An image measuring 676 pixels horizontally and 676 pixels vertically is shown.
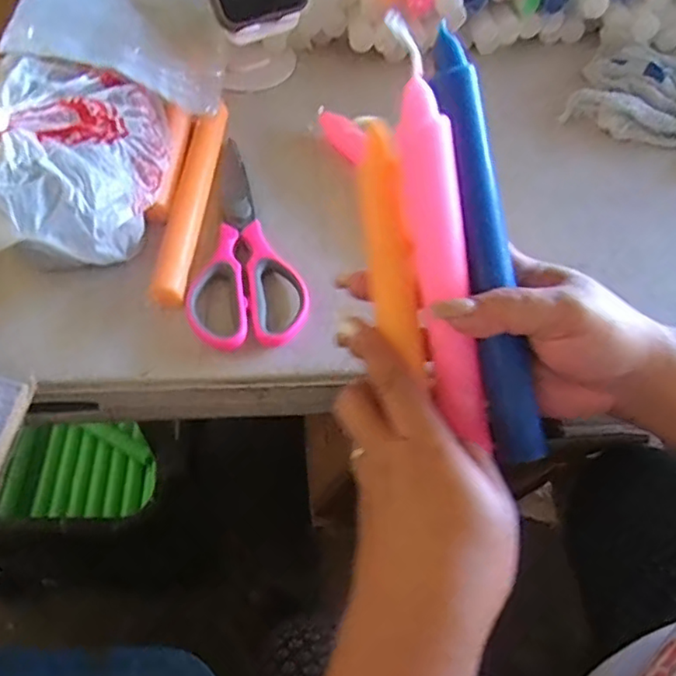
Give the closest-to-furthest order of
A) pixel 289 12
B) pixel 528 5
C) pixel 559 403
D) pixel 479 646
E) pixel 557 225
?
pixel 479 646
pixel 559 403
pixel 557 225
pixel 289 12
pixel 528 5

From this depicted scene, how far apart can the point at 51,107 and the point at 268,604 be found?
30.50 inches

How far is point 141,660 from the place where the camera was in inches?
16.30

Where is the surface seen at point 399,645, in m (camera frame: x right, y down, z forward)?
(0.024, 0.119, 0.237)

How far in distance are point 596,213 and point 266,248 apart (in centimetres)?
24.9

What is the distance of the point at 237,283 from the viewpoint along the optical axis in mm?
407

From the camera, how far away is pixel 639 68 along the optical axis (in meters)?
0.549

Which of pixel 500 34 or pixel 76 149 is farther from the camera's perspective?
pixel 500 34

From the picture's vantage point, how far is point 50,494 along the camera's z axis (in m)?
0.837

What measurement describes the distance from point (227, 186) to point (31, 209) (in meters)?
0.150

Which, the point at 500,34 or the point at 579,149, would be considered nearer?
the point at 579,149

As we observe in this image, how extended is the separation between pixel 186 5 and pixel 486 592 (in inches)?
20.93

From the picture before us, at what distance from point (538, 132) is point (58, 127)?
38.3cm

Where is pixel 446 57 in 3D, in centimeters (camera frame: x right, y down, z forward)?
(5.1, -13.1, 28.5)

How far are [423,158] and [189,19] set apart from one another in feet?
1.189

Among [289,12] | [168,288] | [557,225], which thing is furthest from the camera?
[289,12]

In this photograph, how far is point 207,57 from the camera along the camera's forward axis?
512mm

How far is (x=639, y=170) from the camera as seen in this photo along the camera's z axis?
1.629 ft

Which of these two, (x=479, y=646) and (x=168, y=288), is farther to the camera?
(x=168, y=288)

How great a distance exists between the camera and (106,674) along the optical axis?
41.4 cm

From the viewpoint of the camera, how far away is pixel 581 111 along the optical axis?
0.536m

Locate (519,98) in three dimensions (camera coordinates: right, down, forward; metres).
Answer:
(0.167, -0.221, 0.563)

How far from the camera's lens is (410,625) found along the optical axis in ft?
0.783
